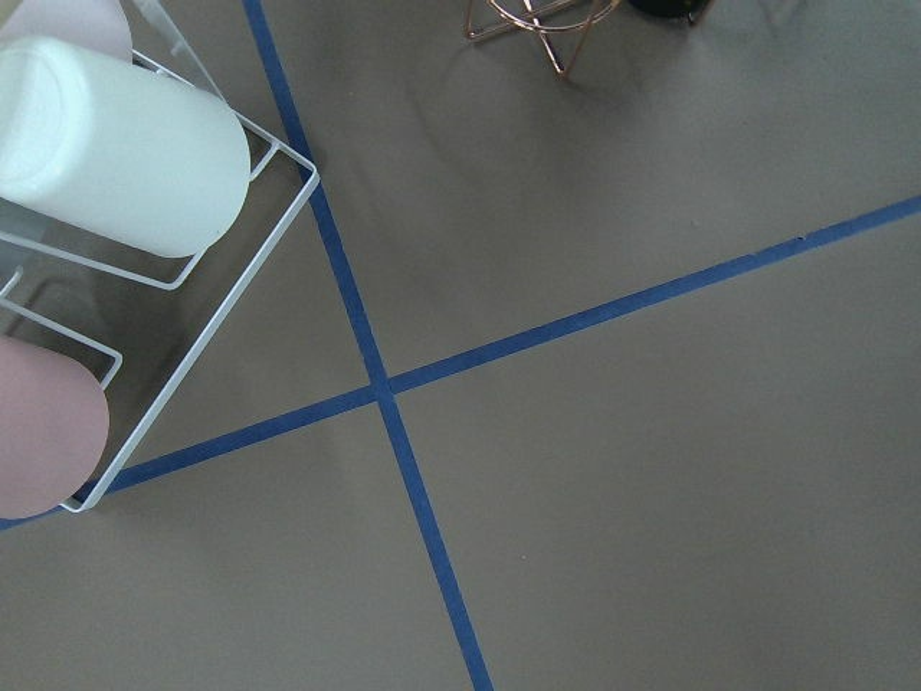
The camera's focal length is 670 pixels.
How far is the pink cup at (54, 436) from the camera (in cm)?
29.7
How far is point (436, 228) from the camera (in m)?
0.390
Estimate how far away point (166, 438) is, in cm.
37.1
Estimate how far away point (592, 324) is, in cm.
39.1
